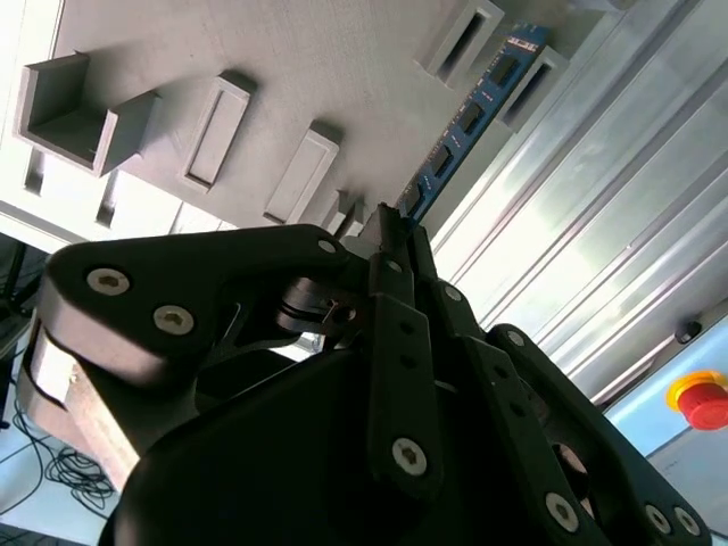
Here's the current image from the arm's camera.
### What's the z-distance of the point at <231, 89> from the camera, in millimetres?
203 mm.

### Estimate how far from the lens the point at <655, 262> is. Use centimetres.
27.1 cm.

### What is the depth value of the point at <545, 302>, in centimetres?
28.8 cm.

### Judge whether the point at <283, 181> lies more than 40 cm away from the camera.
No.

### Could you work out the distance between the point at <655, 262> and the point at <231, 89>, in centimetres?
25.9 cm.

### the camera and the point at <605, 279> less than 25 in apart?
Yes.

